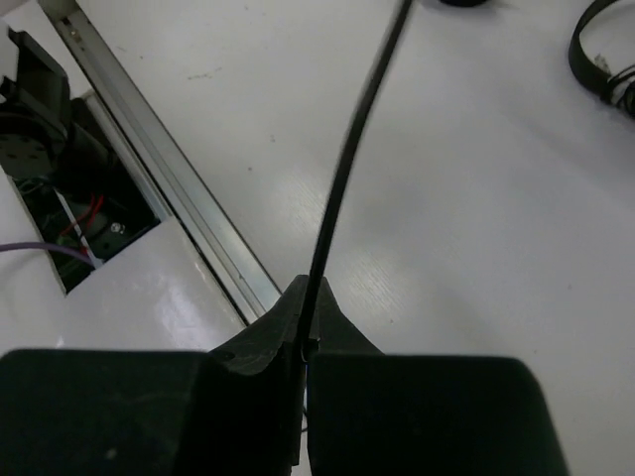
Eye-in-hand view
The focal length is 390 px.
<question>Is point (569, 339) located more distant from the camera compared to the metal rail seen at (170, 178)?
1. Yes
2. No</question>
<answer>2. No</answer>
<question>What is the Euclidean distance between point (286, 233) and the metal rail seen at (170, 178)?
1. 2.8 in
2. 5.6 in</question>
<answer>2. 5.6 in</answer>
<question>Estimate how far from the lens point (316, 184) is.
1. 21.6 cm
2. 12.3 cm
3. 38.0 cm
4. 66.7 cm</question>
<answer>3. 38.0 cm</answer>
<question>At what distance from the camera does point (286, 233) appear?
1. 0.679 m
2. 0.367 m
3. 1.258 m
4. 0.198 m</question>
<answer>2. 0.367 m</answer>
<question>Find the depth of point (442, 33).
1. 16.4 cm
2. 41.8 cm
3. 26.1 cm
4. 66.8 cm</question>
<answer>2. 41.8 cm</answer>
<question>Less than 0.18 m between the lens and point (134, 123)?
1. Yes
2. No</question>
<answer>2. No</answer>
